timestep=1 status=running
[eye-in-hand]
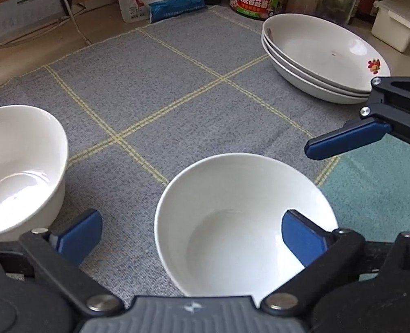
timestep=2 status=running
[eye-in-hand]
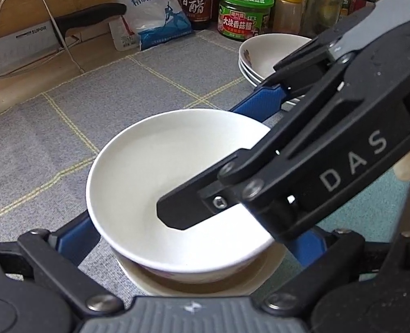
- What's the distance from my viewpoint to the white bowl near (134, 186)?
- 6.9 inches
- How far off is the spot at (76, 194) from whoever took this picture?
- 10.2 inches
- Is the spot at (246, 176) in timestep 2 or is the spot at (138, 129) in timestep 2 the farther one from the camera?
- the spot at (138, 129) in timestep 2
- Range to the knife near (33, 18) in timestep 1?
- 11.6 inches
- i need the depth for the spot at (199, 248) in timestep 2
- 6.5 inches
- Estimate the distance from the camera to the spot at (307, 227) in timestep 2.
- 3.1 inches
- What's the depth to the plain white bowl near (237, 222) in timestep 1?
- 7.7 inches
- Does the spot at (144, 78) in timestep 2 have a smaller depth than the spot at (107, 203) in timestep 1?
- no
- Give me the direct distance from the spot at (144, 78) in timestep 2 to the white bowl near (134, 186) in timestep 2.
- 10.8 inches
